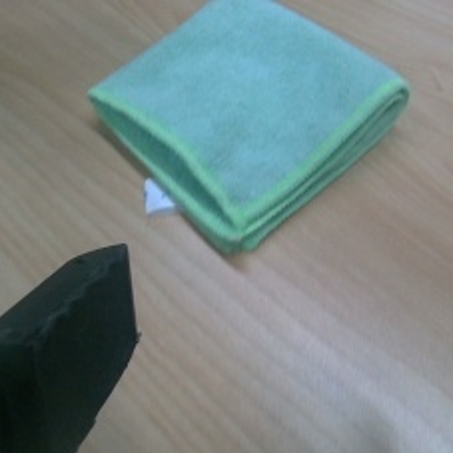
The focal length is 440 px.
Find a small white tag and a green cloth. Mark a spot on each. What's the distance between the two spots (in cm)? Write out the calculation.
Small white tag: pixel (160, 204), depth ≈ 20.8 cm
Green cloth: pixel (252, 104), depth ≈ 21.1 cm
Difference across the image ≈ 6.5 cm
Depth difference = 21.1 - 20.8 = 0.3 cm
Straight-line distance = √(difference across the image² + depth difference²) = √(6.5² + 0.3²) = 6.5 cm
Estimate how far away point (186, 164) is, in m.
0.193
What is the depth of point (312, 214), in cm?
20.6
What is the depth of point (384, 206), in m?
0.208
